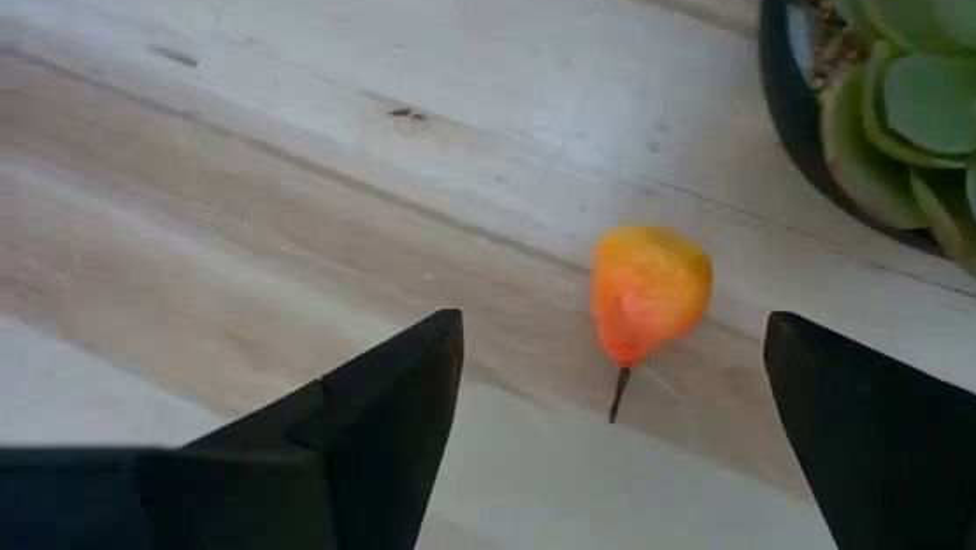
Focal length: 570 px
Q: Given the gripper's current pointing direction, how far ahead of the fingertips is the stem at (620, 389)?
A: 0.036 m
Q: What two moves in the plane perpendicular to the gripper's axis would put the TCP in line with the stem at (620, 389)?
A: right by 0.005 m; down by 0.038 m
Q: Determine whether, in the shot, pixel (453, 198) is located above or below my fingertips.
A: above
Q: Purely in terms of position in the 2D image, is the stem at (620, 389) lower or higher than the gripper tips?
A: lower
